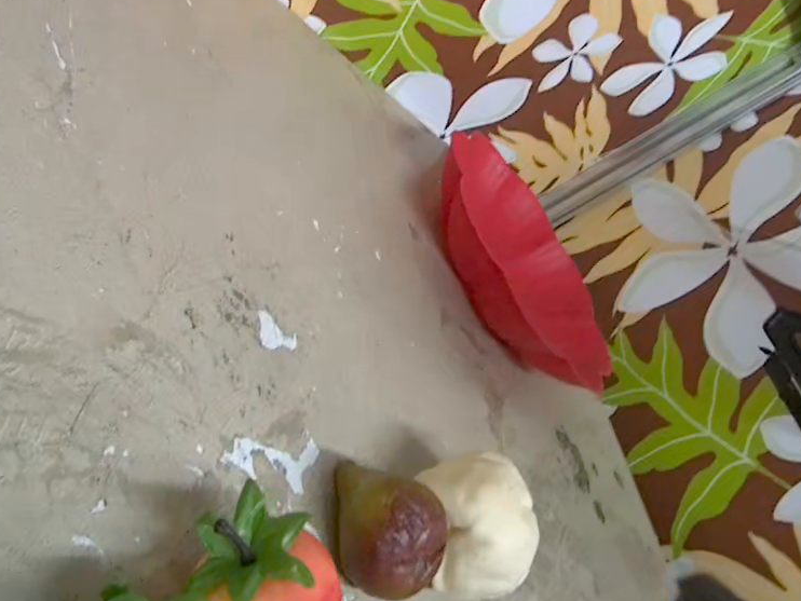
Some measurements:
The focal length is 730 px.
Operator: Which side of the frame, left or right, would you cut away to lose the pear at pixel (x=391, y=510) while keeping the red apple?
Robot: Right
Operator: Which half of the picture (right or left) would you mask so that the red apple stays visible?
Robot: Right
